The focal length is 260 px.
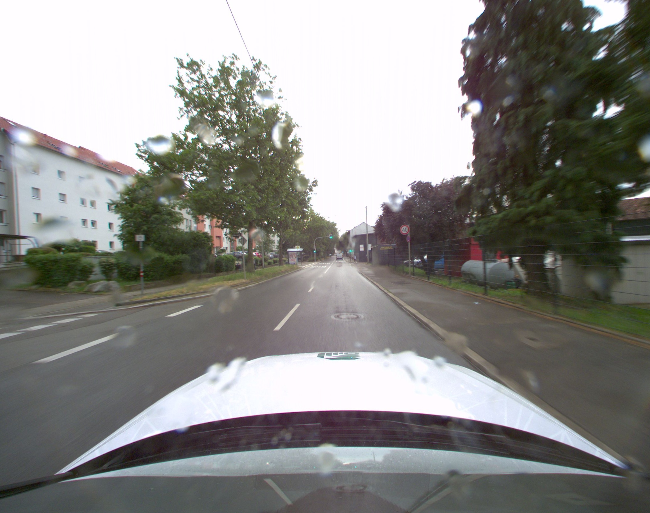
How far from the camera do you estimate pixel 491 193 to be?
8059 millimetres

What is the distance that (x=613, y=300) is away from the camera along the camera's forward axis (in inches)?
298

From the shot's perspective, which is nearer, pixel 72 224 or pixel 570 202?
pixel 570 202

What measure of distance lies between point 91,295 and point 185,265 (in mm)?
7220

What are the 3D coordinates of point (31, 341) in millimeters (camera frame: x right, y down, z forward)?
(-6140, 1752, 5622)

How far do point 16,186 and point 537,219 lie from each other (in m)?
42.6

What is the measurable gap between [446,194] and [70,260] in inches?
799

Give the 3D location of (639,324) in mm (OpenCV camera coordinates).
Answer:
(6319, 1352, 4895)

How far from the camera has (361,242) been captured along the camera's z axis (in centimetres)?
5293

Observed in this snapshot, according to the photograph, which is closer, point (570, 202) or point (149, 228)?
point (570, 202)

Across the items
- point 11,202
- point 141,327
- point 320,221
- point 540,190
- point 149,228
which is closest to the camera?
point 141,327

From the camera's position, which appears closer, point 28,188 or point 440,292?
point 440,292

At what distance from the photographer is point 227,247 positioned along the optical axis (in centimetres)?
7592

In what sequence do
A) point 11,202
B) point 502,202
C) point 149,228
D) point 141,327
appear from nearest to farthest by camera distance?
1. point 141,327
2. point 502,202
3. point 149,228
4. point 11,202

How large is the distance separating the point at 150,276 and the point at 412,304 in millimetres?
16576

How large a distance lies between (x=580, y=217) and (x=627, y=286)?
3756mm

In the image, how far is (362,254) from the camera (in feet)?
174

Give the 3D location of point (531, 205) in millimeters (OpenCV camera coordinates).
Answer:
(5332, -1306, 6371)

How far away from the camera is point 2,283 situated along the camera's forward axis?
559 inches

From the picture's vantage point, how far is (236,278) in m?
15.5

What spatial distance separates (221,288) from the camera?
1203 centimetres

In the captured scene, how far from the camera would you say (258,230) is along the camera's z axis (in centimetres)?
2379

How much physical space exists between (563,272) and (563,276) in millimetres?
129
